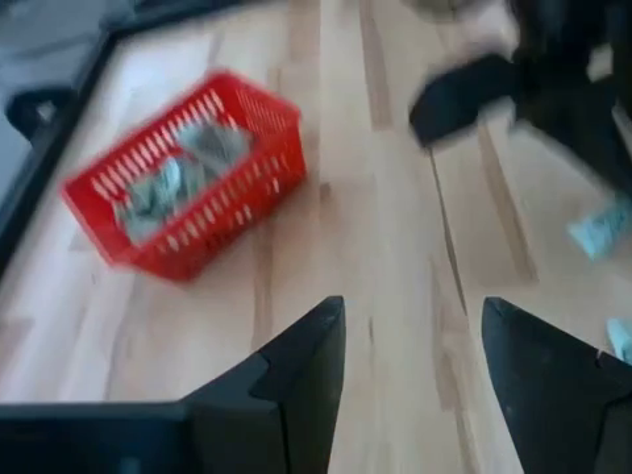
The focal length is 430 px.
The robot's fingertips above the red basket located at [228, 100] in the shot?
nope
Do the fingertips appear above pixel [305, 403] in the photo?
yep
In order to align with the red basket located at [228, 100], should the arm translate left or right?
left
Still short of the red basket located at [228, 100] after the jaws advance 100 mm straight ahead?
yep
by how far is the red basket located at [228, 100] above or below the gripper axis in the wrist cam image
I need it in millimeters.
up: 45
